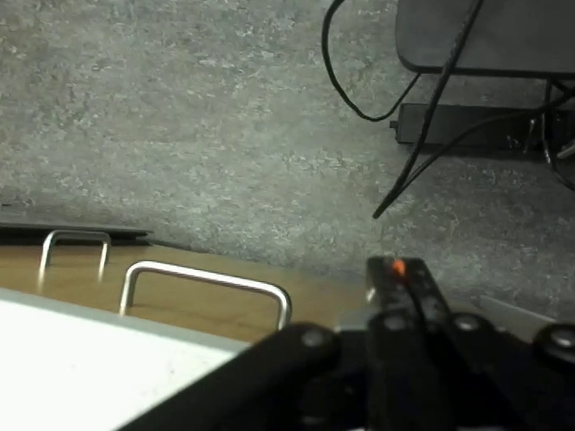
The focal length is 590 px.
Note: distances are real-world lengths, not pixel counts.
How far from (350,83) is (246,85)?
0.712ft

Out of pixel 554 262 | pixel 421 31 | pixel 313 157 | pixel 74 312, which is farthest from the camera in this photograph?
pixel 313 157

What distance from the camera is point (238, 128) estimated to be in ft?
4.000

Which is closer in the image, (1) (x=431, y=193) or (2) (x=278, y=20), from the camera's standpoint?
(1) (x=431, y=193)

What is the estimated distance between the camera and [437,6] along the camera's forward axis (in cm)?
36.5

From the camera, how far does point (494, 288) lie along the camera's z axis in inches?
42.54

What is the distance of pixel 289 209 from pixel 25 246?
23.61 inches

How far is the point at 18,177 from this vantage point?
4.363 ft

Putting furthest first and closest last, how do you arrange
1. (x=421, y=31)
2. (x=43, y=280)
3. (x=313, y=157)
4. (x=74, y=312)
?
(x=313, y=157)
(x=43, y=280)
(x=421, y=31)
(x=74, y=312)

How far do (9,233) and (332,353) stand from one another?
23.82 inches

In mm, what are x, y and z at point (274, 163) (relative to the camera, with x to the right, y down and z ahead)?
(-26, -104, 1195)

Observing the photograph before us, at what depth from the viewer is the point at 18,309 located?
26.6cm

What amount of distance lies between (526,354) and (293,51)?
3.771ft

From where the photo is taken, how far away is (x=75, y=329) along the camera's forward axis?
259 millimetres

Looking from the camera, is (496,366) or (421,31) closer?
(496,366)

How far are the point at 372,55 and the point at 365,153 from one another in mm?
189

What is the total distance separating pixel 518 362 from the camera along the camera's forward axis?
4.22 inches

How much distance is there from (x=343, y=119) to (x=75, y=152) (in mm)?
596

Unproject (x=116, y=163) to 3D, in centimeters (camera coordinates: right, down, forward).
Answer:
(-37.0, -11.3, 127.8)

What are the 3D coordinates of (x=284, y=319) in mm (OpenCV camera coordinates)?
(-2, 62, 349)

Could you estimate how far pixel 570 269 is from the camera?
1.054m

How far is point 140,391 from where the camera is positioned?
25.0 cm

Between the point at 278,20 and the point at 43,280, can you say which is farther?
the point at 278,20
